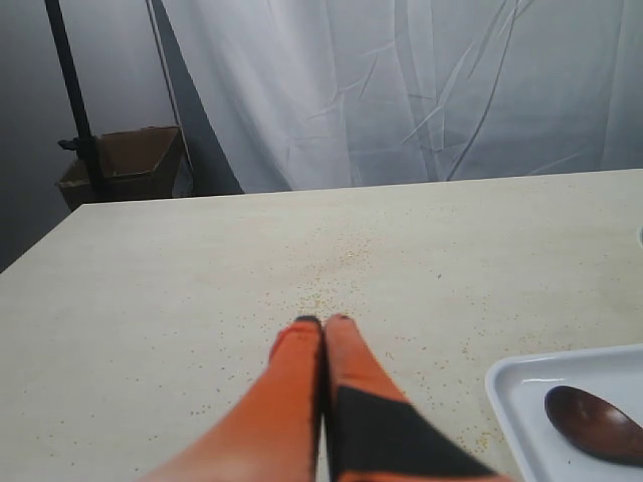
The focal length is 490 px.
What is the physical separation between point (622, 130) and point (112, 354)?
822mm

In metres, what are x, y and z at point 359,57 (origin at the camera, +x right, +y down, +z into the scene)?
(0.065, -0.265, 0.816)

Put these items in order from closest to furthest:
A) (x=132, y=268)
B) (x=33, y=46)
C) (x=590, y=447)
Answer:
(x=590, y=447)
(x=132, y=268)
(x=33, y=46)

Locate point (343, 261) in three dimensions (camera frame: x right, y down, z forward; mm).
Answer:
(26, 48, 551)

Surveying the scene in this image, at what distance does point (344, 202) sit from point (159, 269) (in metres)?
0.262

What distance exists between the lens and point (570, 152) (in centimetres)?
84.7

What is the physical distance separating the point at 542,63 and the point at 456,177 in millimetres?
225

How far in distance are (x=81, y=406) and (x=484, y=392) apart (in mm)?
315

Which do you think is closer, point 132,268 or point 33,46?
point 132,268

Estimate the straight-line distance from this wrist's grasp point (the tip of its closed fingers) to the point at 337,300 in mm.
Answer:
368

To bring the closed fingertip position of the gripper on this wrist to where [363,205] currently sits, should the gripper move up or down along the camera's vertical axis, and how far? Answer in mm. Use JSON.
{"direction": "up", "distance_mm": 50}

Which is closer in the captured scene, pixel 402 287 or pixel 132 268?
pixel 402 287

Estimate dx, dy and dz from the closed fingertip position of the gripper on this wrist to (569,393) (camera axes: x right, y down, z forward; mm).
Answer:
(165, 85, 215)

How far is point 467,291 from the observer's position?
47.8 centimetres

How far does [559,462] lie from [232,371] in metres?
0.245

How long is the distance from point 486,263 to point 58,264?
19.83 inches

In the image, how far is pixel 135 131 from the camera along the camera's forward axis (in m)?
1.100

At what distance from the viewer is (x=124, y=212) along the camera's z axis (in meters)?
0.736

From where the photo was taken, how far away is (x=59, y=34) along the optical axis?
2.629ft

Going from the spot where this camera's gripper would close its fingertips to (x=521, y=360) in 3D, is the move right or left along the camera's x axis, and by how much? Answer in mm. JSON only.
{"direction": "right", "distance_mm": 150}

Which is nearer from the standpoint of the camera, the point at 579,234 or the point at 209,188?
the point at 579,234

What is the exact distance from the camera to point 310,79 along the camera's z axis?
83.6 cm

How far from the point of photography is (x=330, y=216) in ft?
2.157

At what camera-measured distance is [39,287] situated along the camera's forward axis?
568 mm

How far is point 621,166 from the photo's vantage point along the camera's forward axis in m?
0.849

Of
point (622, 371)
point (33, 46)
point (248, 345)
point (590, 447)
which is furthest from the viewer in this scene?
point (33, 46)

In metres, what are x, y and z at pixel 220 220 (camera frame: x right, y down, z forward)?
(-0.136, 0.002, 0.678)
